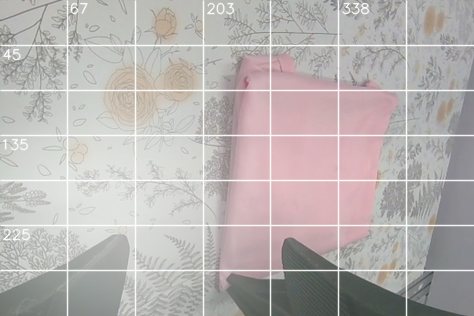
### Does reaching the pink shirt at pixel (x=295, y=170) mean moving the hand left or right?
right

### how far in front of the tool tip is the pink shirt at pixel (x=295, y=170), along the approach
about 16.5 centimeters

